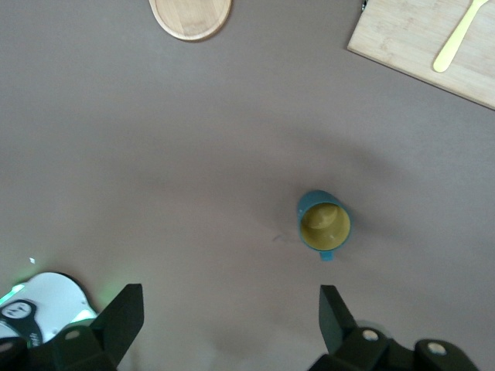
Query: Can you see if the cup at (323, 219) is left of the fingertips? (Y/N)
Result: N
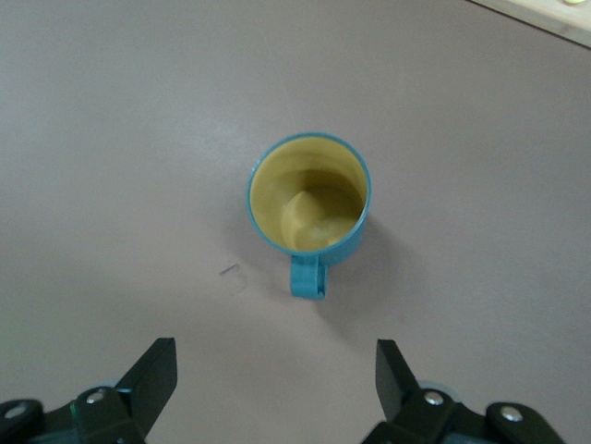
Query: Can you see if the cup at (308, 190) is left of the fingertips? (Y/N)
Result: N
